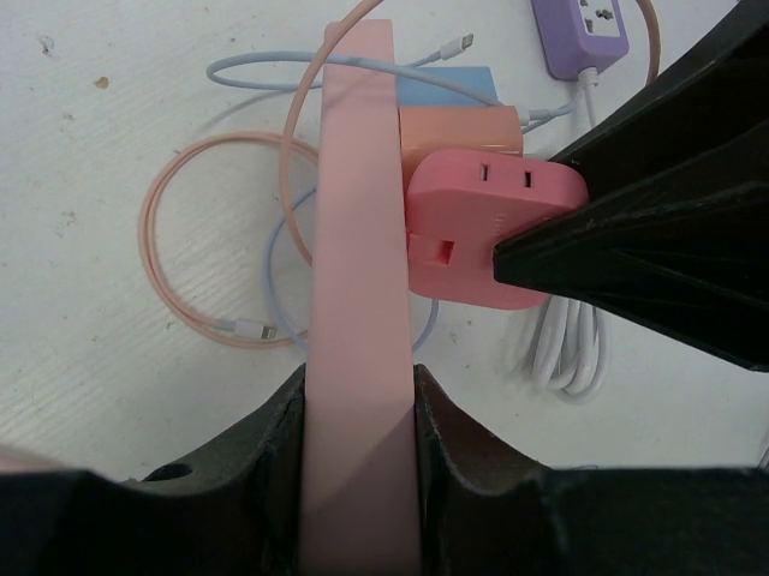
If motion from the long pink power strip at (x=357, y=240)'s position to the purple socket at (x=582, y=30)'s position continued one more equal step, would it end up to the right or left of the purple socket at (x=582, y=30)?
right
If a lamp at the camera lit two equally pale objects, which would get more light, the purple socket at (x=582, y=30) or the long pink power strip at (x=357, y=240)?
the long pink power strip
To find the long pink power strip at (x=357, y=240) in the image after spotting the purple socket at (x=582, y=30), should I look right or left?
left
A list sorted from nearest to farthest from the camera puts the purple socket at (x=582, y=30) before the plug at (x=481, y=228). Is that order wrong or correct?
wrong
